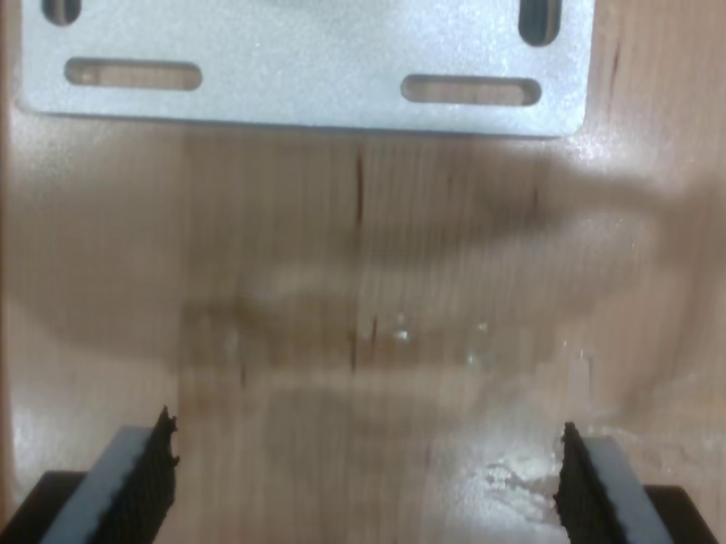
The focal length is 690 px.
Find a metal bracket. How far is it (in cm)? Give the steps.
Location: (307, 67)
Edges: (22, 69), (588, 69)
Apparent size = 588 - 22 = 566 px
Real size ≈ 12.2 cm
Depth = focal length * real size / apparent size = 690 * 12.2 / 566 = 14.9 cm
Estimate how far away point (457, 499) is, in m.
0.170
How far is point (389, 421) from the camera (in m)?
0.167
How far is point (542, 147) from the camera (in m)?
0.156
